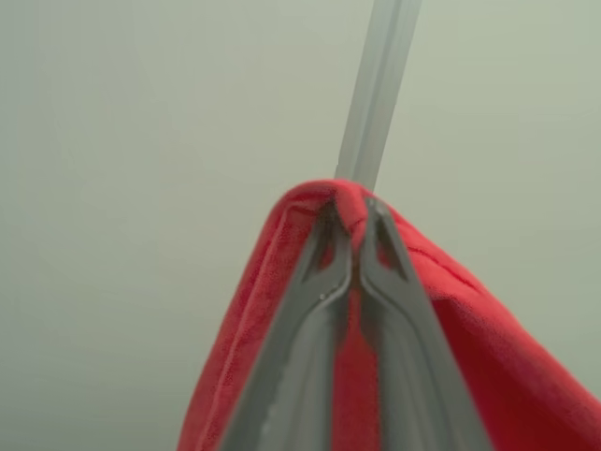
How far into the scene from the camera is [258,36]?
395mm

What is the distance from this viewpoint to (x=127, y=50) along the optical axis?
37.0cm

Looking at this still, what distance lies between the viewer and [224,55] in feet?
1.286

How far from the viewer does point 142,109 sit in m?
0.389

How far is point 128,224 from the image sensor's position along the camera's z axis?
0.440 meters

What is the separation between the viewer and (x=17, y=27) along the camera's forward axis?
342 millimetres

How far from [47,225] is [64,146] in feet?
0.246

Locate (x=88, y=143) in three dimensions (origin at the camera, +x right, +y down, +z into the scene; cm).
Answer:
(-17.6, -6.9, 38.9)

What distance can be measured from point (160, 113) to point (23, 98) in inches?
4.01

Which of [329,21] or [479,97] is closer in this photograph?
[329,21]

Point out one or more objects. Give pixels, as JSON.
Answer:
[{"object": "red cloth", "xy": [488, 389]}]

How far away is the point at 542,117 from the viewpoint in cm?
54.7

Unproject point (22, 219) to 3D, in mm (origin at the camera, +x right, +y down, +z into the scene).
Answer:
(-235, -6, 403)

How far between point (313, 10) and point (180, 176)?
196mm

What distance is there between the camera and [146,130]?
39.8cm

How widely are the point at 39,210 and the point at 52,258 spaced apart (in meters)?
0.055

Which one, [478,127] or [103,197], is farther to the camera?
[478,127]

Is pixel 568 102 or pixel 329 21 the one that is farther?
pixel 568 102
